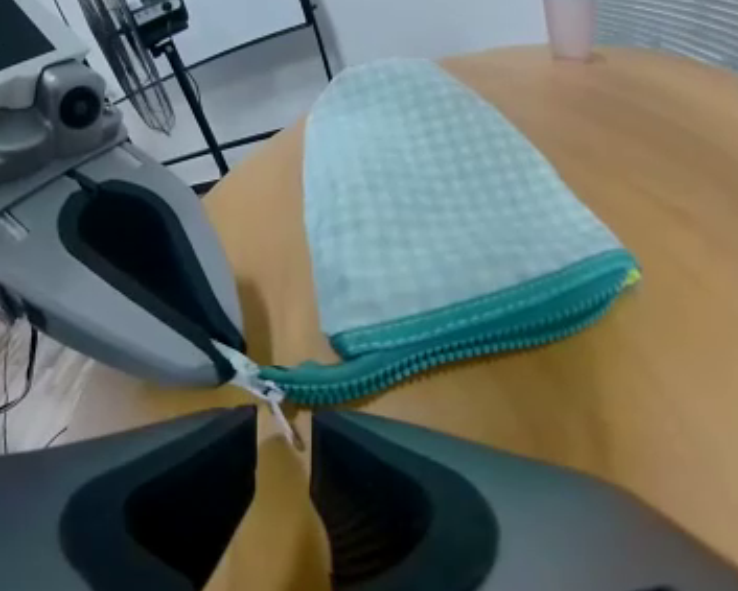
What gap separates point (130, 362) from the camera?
8.8cm

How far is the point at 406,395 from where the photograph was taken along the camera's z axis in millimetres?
119

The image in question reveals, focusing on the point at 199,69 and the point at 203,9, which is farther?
the point at 199,69

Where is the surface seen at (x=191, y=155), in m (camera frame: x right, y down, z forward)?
(-1.051, -0.848, 1.583)

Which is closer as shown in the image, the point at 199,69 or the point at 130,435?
the point at 130,435

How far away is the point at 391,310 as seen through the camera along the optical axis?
12.2 cm

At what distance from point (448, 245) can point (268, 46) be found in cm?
181.0

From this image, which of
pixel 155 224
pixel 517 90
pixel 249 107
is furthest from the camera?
pixel 249 107

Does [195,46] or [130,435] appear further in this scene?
[195,46]

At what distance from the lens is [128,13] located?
571 millimetres

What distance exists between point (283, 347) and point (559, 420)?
0.378 feet

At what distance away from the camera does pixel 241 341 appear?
0.12 metres

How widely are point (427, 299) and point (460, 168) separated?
0.08 meters

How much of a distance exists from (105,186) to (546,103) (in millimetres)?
370

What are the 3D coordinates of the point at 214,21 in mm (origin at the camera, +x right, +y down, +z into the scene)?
(-629, -1224, 980)

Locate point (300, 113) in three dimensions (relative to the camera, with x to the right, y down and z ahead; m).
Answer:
(-0.364, -1.051, 1.611)

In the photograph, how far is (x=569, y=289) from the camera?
114 mm

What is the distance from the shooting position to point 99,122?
0.266 feet

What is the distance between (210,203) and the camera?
10.31 inches

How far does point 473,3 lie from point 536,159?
1656mm

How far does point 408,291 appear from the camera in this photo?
0.12 meters

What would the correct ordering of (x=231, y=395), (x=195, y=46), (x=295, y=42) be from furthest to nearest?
1. (x=295, y=42)
2. (x=195, y=46)
3. (x=231, y=395)

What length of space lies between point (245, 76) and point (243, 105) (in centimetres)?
18.4
